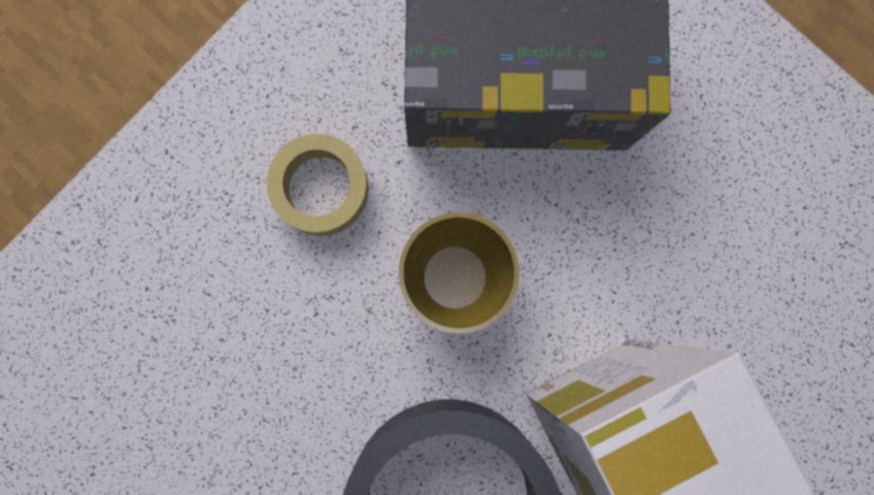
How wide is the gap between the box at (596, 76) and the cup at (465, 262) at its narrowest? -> 1.5 inches.
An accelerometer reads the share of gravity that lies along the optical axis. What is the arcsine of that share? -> 85 degrees.
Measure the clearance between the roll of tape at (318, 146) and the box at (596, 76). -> 1.0 inches.
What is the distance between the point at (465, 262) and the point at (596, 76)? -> 4.4 inches.
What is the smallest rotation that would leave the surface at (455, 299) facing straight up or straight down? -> 0 degrees.
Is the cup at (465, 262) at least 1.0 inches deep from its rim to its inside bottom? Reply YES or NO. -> YES.
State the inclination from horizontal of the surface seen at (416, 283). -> 73 degrees.
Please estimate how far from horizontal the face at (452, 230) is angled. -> 77 degrees.
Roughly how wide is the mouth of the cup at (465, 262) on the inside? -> 1.9 inches.
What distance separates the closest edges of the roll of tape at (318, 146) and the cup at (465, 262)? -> 1.3 inches.
